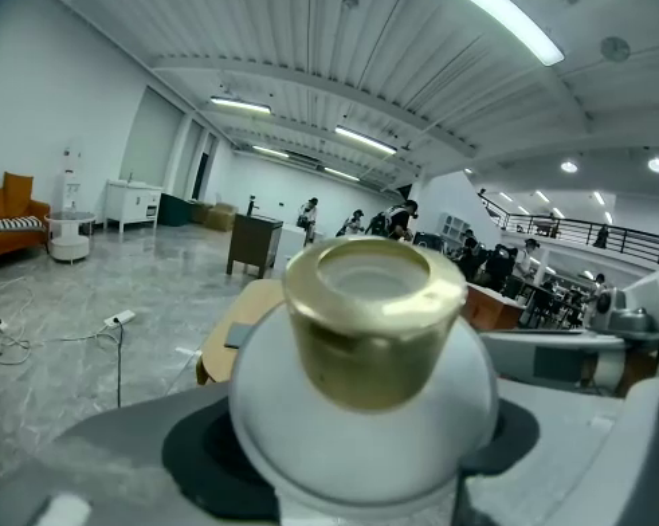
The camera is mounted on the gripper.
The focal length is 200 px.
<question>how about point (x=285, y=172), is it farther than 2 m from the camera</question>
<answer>Yes</answer>
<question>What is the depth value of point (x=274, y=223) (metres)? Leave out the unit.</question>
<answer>2.22</answer>
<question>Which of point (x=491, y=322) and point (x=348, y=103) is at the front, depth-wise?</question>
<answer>point (x=491, y=322)</answer>
